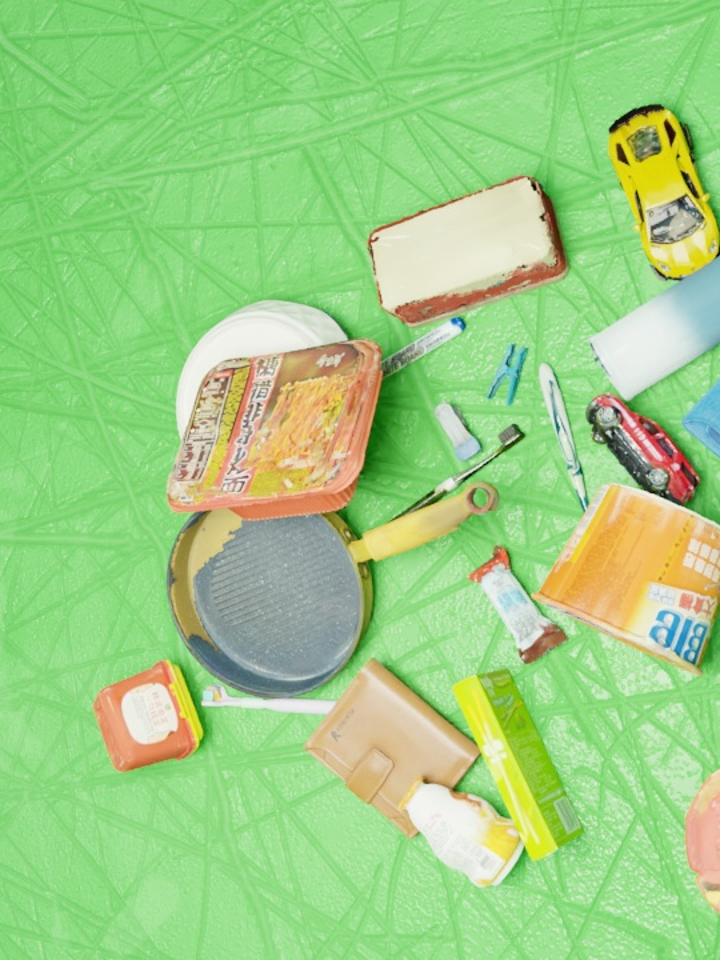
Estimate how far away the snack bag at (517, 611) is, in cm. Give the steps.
Endpoints: (494, 547), (559, 645)
Actual size ≈ 10.3 cm
Apparent size = √((559 − 494)² + (645 − 547)²) = 118 px
Focal length ≈ 1220 px
Distance from the camera = focal length × actual size / apparent size = 1220 × 10.3 / 118 = 106.5 cm
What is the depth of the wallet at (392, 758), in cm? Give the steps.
Endpoints: (343, 693), (454, 787)
Actual size ≈ 13.0 cm
Apparent size = √((454 − 343)² + (787 − 693)²) = 145 px
Distance from the camera = focal length × actual size / apparent size = 1220 × 13.0 / 145 = 109.4 cm
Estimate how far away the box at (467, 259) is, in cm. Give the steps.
Endpoints: (375, 282), (557, 220)
Actual size ≈ 17.3 cm
Apparent size = √((557 − 375)² + (282 − 220)²) = 192 px
Distance from the camera = focal length × actual size / apparent size = 1220 × 17.3 / 192 = 109.9 cm
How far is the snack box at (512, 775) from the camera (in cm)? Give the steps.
Endpoints: (477, 675), (557, 850)
Actual size ≈ 16.3 cm
Apparent size = √((557 − 477)² + (850 − 675)²) = 192 px
Distance from the camera = focal length × actual size / apparent size = 1220 × 16.3 / 192 = 103.6 cm
